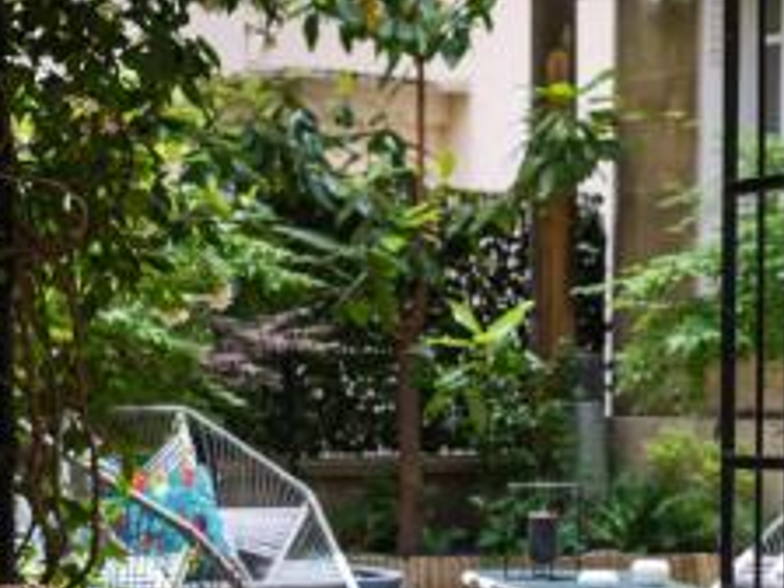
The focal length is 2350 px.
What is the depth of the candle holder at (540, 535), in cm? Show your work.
Opposite edges: (544, 480), (544, 579)
Real span ≈ 28.9 cm
Span in pixels = 579 − 480 = 99 px
Depth = focal length × real span ÷ span in pixels = 2350 × 28.9 ÷ 99 = 686.0 cm
